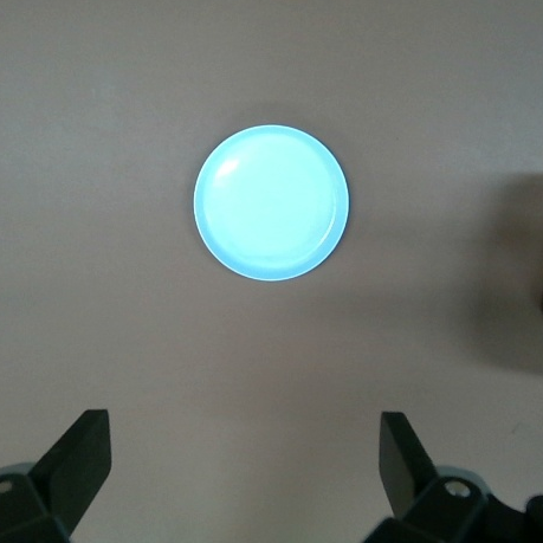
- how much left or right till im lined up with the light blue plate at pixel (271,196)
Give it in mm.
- 7 millimeters right.
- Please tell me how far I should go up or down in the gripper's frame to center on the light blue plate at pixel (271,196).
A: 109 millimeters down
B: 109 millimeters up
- B
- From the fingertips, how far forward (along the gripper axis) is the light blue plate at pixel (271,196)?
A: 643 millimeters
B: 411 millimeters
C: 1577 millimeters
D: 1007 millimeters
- B
